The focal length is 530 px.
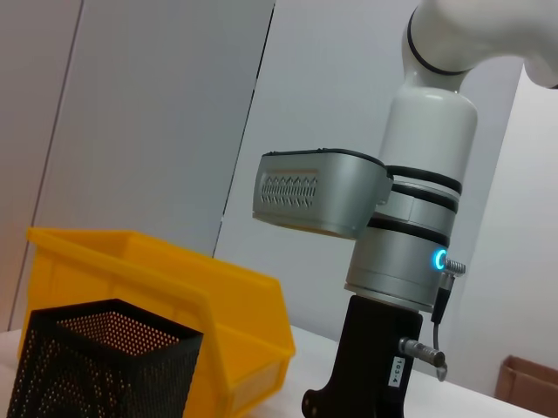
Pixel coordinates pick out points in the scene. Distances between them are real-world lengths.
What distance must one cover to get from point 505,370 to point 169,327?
270.6 cm

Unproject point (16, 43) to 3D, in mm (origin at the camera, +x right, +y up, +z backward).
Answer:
(-225, 147, -469)

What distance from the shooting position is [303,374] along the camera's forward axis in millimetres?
632

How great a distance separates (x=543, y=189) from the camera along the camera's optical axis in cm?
279.1

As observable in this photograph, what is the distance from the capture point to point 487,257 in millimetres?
2869

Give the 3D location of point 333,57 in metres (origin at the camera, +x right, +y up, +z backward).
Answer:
(0.100, 0.257, -0.885)

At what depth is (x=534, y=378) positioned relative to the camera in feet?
8.273

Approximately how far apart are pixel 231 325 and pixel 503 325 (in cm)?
268.2

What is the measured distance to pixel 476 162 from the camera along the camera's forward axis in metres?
0.814

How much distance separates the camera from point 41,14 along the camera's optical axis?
48.6cm

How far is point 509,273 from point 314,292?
7.541 ft

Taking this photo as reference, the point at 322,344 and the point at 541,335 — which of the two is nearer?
the point at 322,344

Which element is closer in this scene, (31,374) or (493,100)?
(31,374)

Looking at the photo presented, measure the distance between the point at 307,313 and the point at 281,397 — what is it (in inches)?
13.28

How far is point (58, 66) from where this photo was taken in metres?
0.518

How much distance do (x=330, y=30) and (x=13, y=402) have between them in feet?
2.488

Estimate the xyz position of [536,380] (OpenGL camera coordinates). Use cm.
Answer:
(123.5, -79.7, -251.4)

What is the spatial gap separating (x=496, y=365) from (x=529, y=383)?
12.50 inches

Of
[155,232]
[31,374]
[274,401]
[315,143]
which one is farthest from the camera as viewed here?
[315,143]

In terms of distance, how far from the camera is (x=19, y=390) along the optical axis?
0.290m

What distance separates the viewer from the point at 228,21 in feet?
2.586

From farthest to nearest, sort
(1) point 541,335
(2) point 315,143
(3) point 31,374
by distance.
(1) point 541,335
(2) point 315,143
(3) point 31,374

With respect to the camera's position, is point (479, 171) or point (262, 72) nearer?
point (479, 171)
